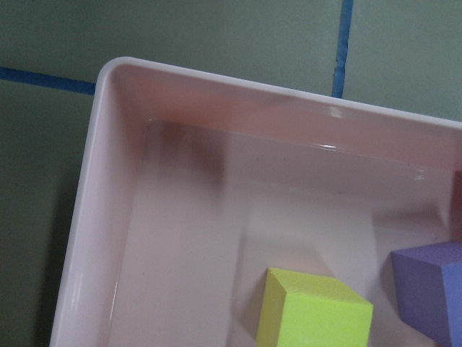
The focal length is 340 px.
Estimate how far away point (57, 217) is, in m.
0.271
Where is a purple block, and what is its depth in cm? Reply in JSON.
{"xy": [429, 289], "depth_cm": 25.2}
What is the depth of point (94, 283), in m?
0.213
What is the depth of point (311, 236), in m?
0.288
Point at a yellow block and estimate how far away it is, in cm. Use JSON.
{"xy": [313, 314], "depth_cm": 22.4}
